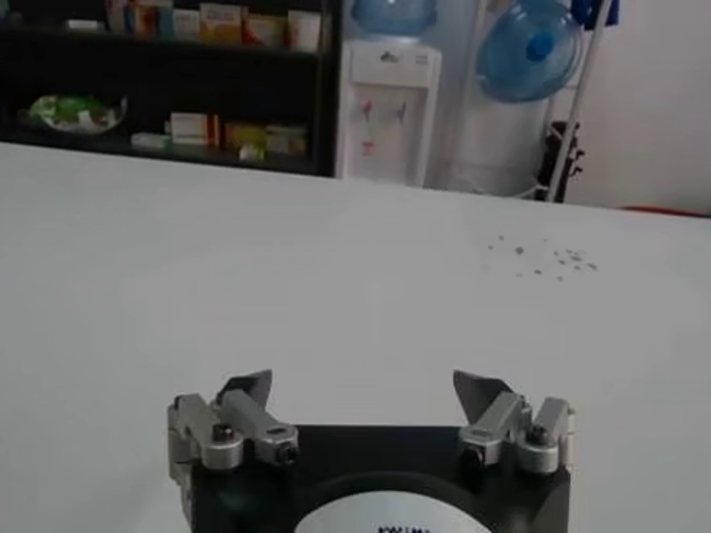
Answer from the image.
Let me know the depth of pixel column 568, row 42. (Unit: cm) 130.5
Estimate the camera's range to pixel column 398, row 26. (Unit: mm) 1434
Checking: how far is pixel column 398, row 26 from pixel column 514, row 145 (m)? 0.697
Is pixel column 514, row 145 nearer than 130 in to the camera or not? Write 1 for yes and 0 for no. 1
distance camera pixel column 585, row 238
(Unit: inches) 21.0
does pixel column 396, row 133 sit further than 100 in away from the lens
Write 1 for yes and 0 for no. 0
